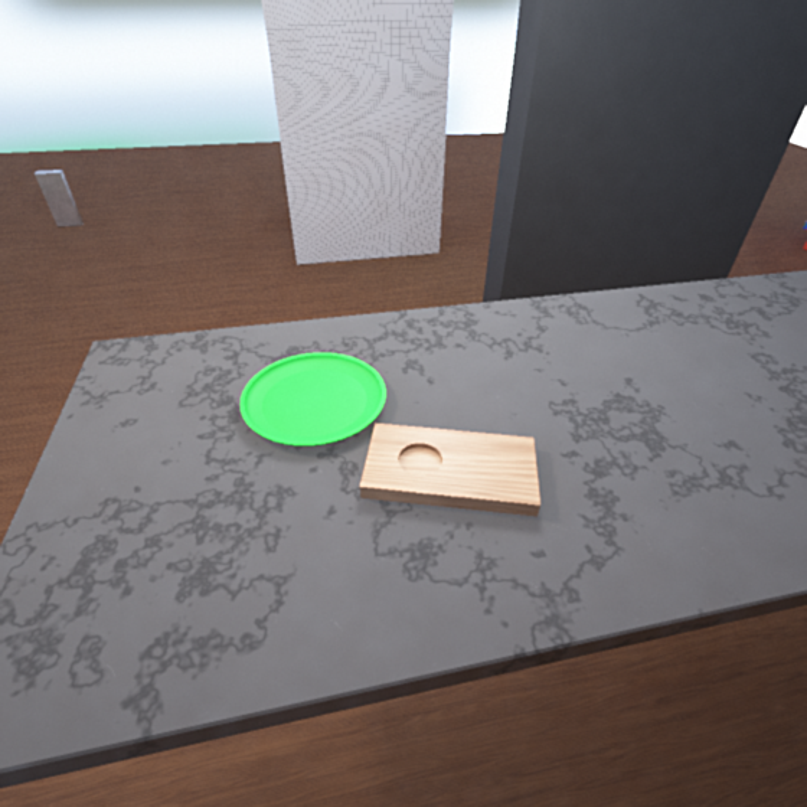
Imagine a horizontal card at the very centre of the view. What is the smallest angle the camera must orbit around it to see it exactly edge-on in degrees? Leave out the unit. 40
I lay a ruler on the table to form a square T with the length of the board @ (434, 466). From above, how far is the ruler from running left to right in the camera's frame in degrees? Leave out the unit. 83
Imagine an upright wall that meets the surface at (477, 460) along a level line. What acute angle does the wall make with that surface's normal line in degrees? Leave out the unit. 0
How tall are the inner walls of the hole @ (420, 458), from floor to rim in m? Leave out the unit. 0.007
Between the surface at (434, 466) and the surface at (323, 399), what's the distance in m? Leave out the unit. 0.171
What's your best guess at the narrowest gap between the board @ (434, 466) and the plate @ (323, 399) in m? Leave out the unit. 0.008
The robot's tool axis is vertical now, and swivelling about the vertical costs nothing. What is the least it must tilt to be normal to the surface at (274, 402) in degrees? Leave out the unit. 0
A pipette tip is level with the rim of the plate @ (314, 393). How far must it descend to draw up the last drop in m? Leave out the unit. 0.010
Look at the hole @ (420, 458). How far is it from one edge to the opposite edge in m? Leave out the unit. 0.046
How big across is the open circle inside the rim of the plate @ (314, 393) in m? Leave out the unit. 0.161
